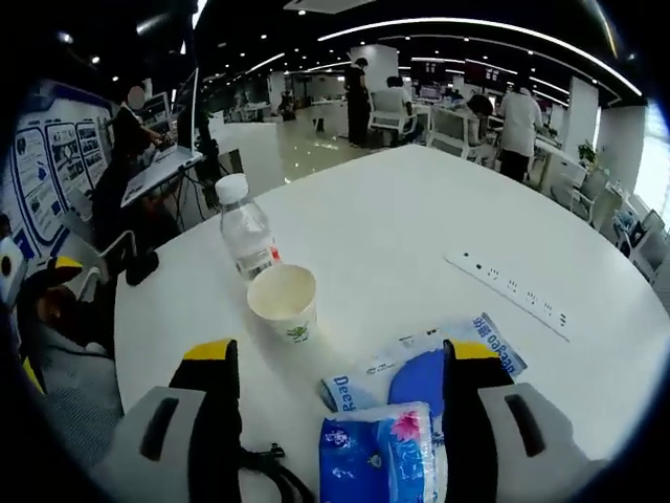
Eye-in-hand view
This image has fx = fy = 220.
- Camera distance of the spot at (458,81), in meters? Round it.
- I'd estimate 2.08 m.
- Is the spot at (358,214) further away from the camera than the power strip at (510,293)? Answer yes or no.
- Yes
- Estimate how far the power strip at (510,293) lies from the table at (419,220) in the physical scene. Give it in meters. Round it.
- About 0.23 m.
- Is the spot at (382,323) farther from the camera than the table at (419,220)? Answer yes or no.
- No
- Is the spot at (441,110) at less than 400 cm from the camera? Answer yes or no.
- Yes
